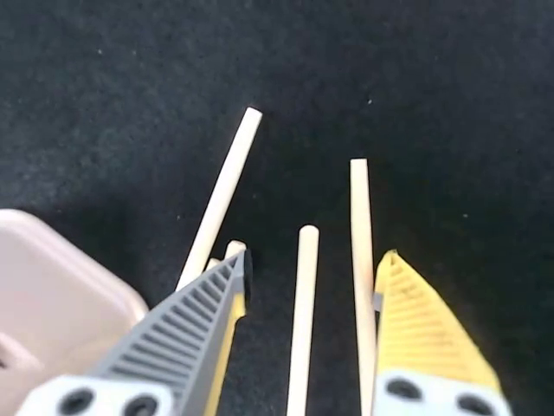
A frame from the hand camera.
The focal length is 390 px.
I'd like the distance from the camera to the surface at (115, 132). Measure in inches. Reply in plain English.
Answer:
Maybe 5.2 in.
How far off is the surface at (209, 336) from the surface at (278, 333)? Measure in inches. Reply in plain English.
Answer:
The distance is about 1.7 in.
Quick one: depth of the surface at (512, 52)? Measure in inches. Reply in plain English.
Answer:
I'd say 4.5 in.
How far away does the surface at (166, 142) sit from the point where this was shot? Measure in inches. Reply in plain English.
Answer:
Close to 5.1 in.
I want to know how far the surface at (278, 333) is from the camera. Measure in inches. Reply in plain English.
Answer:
It's about 5.3 in away.
